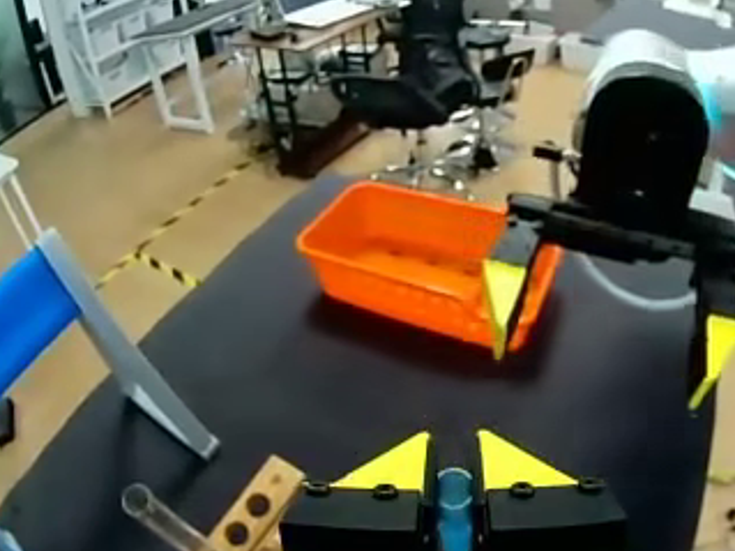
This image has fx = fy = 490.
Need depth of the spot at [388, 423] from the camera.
Somewhere near 49.2cm.

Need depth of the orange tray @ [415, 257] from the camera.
Somewhere near 66.8cm.

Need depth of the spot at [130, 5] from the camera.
Somewhere near 371.9cm.

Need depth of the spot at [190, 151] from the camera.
Somewhere near 292.9cm.

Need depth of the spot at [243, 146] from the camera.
Somewhere near 283.3cm.

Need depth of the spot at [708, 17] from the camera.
Somewhere near 170.6cm.

